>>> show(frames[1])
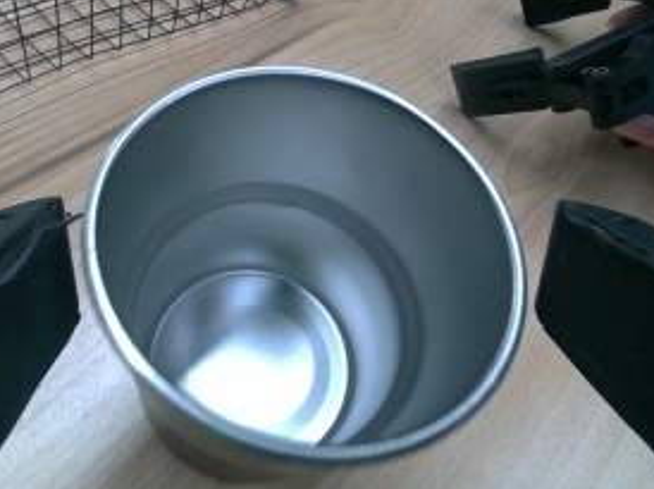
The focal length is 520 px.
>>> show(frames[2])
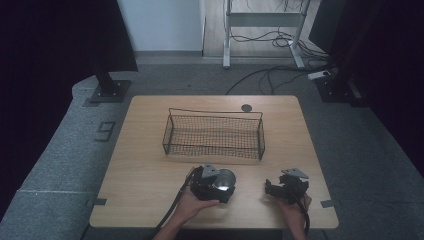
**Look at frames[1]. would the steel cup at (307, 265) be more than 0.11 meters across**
Nope.

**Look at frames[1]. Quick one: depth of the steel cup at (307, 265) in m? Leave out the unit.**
0.147

